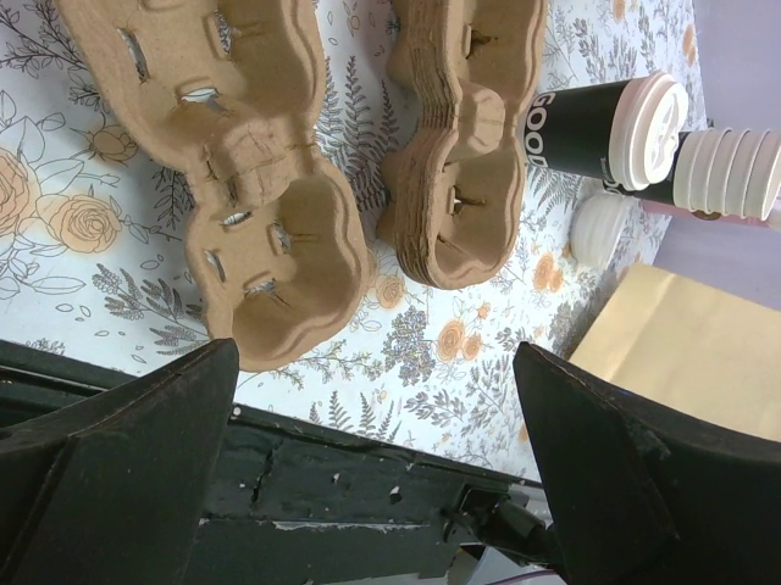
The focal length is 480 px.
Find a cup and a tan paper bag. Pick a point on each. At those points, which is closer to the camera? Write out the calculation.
Cup: at (611, 133), depth ≈ 36.6 cm
Tan paper bag: at (674, 340), depth ≈ 58.7 cm
Comparison: 36.6 < 58.7
Closer: cup
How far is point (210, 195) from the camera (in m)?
0.216
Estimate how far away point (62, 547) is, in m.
0.070
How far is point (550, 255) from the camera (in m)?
0.553
